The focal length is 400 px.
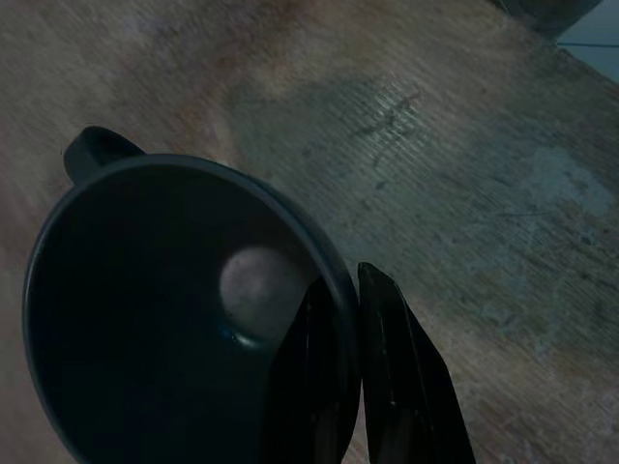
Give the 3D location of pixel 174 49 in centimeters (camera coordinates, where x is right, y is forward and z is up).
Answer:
(-7.7, 22.2, 10.1)

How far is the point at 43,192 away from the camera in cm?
24.4

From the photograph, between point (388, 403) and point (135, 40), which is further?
point (135, 40)

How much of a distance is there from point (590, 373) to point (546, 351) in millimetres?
18

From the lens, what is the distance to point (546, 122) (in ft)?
0.586

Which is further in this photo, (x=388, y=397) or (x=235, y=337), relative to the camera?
(x=235, y=337)

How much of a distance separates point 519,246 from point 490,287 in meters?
0.023

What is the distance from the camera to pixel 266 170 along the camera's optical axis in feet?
0.694

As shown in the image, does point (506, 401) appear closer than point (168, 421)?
No

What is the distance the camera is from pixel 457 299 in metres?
0.183

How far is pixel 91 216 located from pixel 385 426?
0.086 meters

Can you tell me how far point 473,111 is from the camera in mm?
188

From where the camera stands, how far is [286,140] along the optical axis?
0.211 m

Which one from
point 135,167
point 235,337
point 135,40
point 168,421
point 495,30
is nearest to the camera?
point 135,167

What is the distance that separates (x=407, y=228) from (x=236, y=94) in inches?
4.67

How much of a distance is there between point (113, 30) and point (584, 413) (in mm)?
310

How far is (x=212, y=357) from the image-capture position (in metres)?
0.146

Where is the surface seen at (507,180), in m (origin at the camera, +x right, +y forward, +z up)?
(0.090, 0.182, 0.023)

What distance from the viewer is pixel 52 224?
9.7 cm

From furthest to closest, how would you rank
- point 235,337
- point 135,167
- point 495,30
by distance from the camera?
point 495,30, point 235,337, point 135,167

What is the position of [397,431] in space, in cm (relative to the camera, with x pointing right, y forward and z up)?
(1.4, 6.5, -3.3)

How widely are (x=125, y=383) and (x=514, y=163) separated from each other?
0.587 ft

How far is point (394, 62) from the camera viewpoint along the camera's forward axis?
19.9 cm
